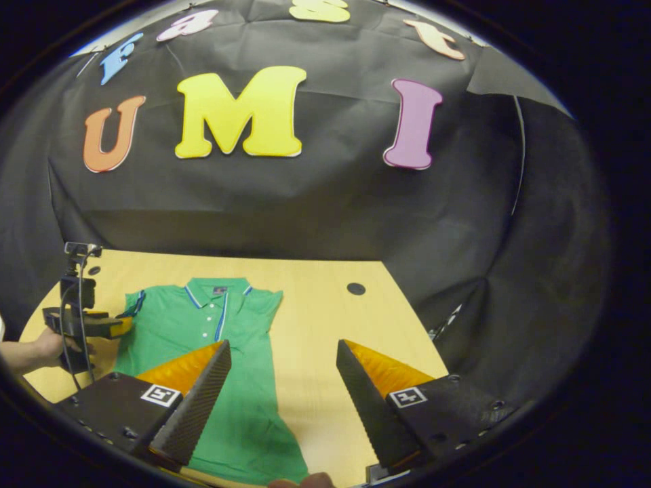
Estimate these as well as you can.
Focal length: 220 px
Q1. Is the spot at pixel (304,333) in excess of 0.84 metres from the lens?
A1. no

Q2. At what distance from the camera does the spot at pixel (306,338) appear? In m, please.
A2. 0.419

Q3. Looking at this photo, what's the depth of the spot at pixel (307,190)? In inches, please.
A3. 22.2

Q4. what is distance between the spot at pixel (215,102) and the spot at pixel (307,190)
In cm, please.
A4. 38.1

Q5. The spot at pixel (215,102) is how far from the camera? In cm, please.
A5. 39.3

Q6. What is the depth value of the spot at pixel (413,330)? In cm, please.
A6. 47.5

